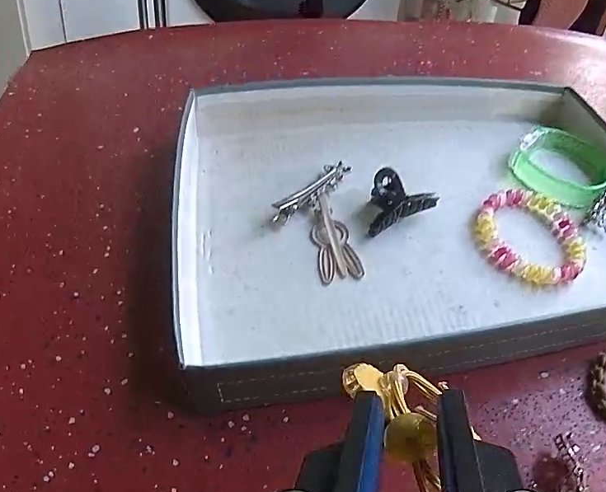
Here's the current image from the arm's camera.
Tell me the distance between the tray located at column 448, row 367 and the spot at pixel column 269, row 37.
approx. 38.0 centimeters
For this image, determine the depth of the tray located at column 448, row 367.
approx. 20.9 centimeters
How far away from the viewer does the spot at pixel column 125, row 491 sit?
approx. 18.0 centimeters
